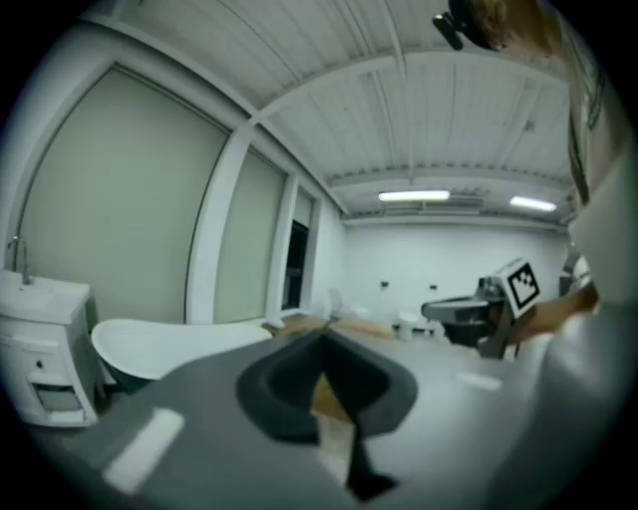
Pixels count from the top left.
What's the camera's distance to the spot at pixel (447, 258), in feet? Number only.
9.1

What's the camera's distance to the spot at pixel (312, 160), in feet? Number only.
6.8

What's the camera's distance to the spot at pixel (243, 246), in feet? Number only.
5.3

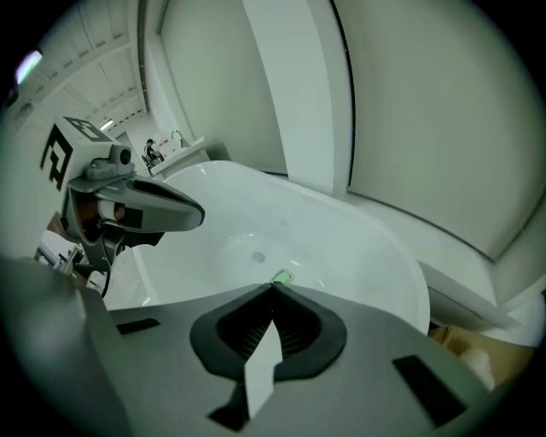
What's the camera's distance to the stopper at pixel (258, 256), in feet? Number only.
2.4

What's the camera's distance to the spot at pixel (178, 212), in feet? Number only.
0.4

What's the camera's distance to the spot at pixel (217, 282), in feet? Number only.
2.2

